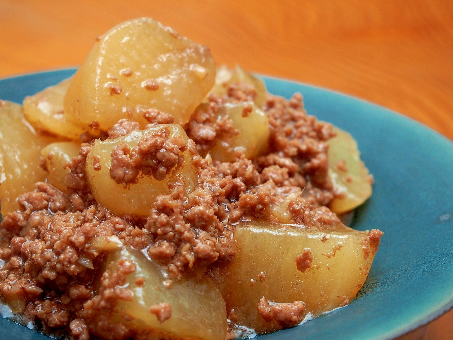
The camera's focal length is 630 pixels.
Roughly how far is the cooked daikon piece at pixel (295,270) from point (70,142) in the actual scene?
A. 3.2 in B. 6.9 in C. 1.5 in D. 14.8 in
A. 3.2 in
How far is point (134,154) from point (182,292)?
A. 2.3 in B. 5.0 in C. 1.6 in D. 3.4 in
C. 1.6 in
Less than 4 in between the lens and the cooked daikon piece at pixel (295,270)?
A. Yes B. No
B. No
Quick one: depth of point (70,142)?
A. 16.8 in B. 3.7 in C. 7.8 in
C. 7.8 in
